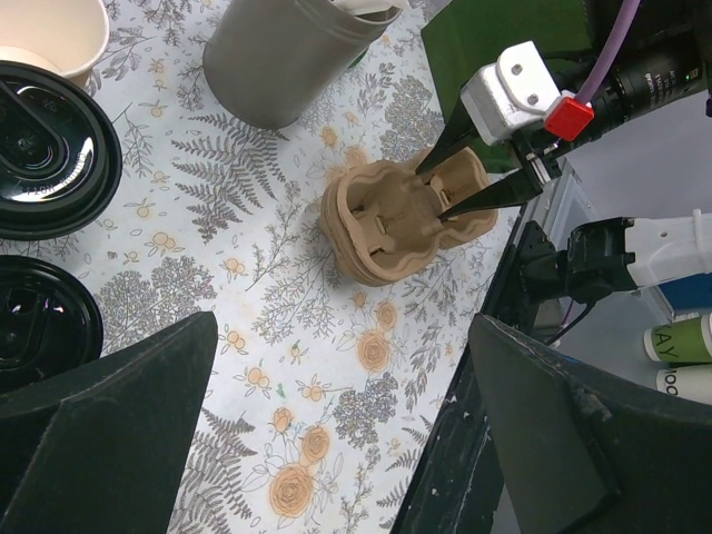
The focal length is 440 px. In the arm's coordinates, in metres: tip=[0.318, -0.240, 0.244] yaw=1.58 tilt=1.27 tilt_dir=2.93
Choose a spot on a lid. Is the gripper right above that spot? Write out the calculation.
Lid: pixel (60, 149)
Going straight down, the gripper lands at: (171, 372)
Error right in the picture ≈ -0.094 m
Error up in the picture ≈ 0.093 m
Picture right, in the arm's axes = (cos(yaw), sin(yaw)) = (cos(1.58), sin(1.58)) = (-0.009, 1.000)
Picture up, in the arm's axes = (-sin(yaw), cos(yaw)) = (-1.000, -0.009)
Move = error right · picture right + error up · picture up = -0.094 · (-0.009, 1.000) + 0.093 · (-1.000, -0.009) = (-0.092, -0.095) m
Target = tip + move = (0.318, -0.240) + (-0.092, -0.095) = (0.226, -0.335) m
Distance to move = √((-0.092)² + (-0.095)²) = 0.132 m
Lined up (within 0.02 m)? 0.132 ≥ 0.02, so no
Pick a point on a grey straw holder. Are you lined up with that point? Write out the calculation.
Grey straw holder: pixel (275, 52)
Going straight down, the gripper lands at: (171, 372)
Error right in the picture ≈ 0.020 m
Error up in the picture ≈ 0.231 m
Picture right, in the arm's axes = (cos(yaw), sin(yaw)) = (cos(1.58), sin(1.58)) = (-0.009, 1.000)
Picture up, in the arm's axes = (-sin(yaw), cos(yaw)) = (-1.000, -0.009)
Move = error right · picture right + error up · picture up = 0.020 · (-0.009, 1.000) + 0.231 · (-1.000, -0.009) = (-0.231, 0.018) m
Target = tip + move = (0.318, -0.240) + (-0.231, 0.018) = (0.087, -0.222) m
Distance to move = √((-0.231)² + 0.018²) = 0.232 m
Lined up (within 0.02 m)? 0.232 ≥ 0.02, so no
